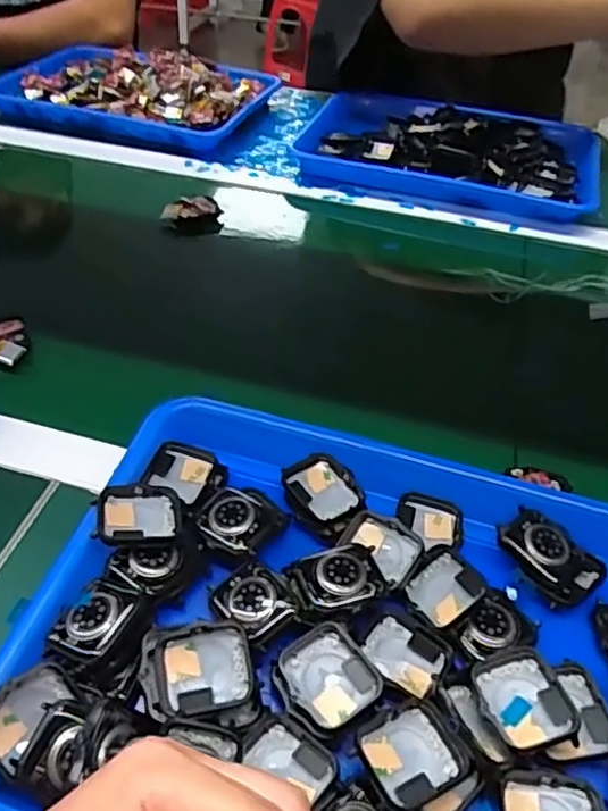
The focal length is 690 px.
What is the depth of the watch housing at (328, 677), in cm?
31.6
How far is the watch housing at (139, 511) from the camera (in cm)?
36.3
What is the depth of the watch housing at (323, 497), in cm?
39.4
